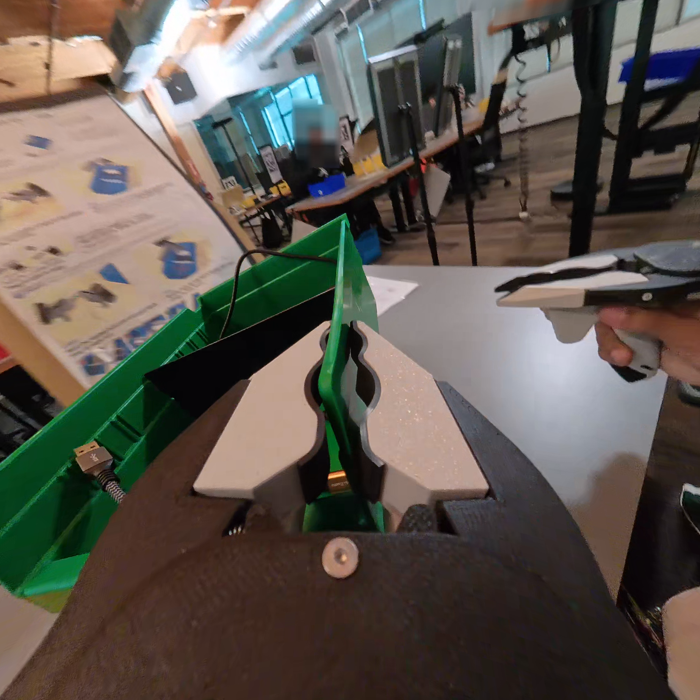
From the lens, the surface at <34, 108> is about 437mm away.
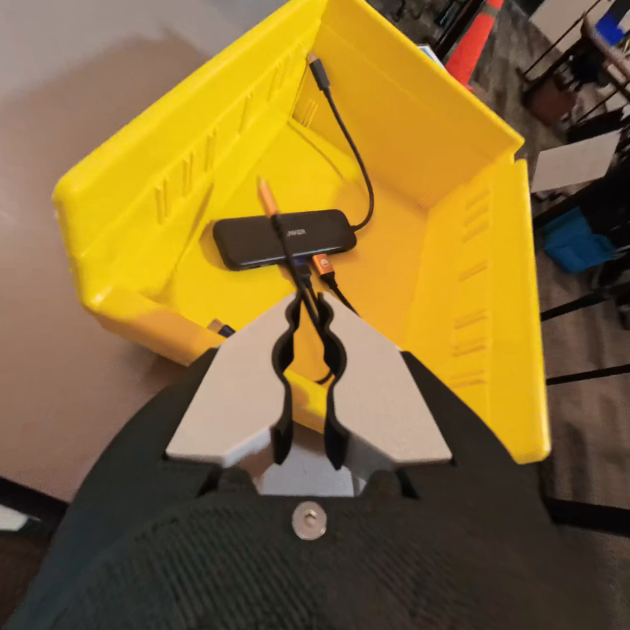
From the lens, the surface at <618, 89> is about 2995mm away.
